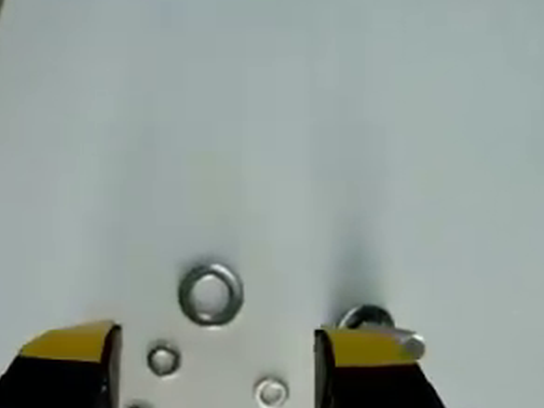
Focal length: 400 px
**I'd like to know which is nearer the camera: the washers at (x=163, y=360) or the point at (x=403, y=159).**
It's the washers at (x=163, y=360).

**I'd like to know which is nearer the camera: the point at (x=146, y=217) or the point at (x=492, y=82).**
It's the point at (x=146, y=217).

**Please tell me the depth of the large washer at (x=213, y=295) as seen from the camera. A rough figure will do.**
About 22 centimetres from the camera.

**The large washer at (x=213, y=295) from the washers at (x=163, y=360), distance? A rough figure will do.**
About 5 centimetres apart.

